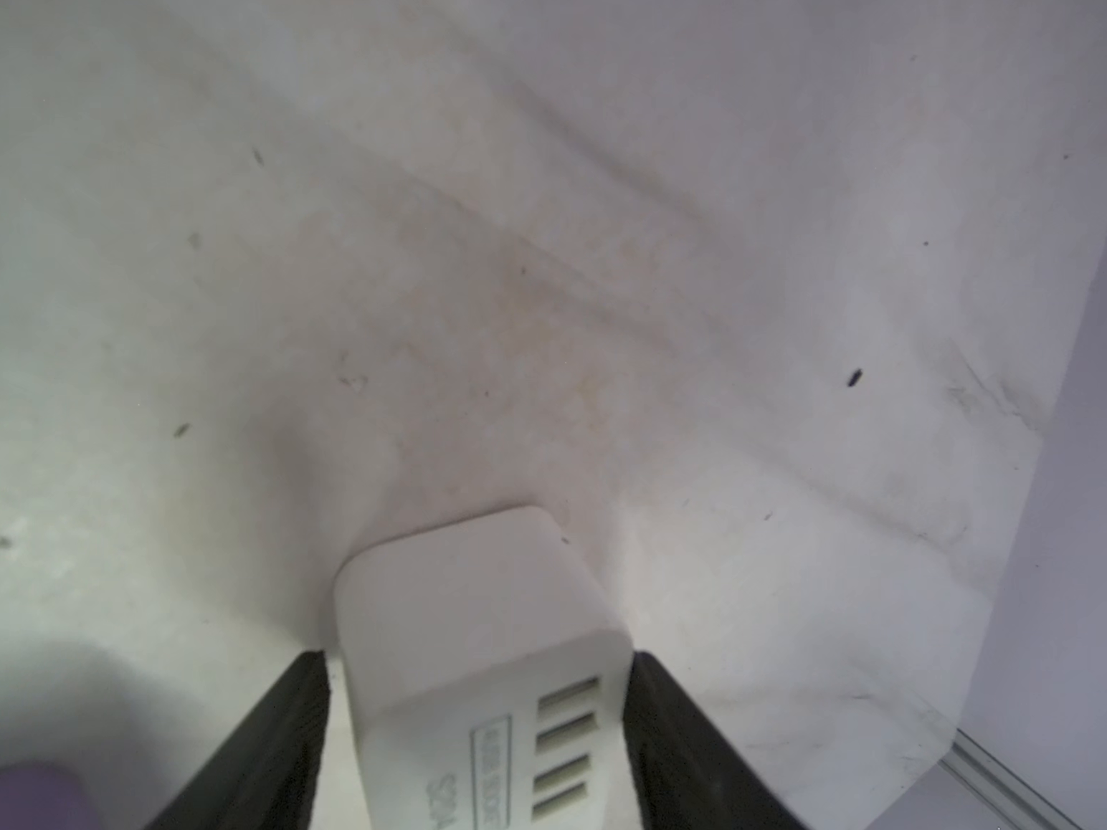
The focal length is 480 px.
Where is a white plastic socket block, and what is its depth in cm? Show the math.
Location: (484, 637)
Edge pixels: (351, 708), (631, 662)
Size in pixels = √((631 - 351)² + (708 - 662)²) = 284 px
True size ≈ 4.6 cm
Distance from the camera = focal length · true size / size in pixels = 480 · 4.6 / 284 = 7.8 cm
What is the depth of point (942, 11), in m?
0.099
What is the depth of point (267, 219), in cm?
6.5
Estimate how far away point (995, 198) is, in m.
0.132
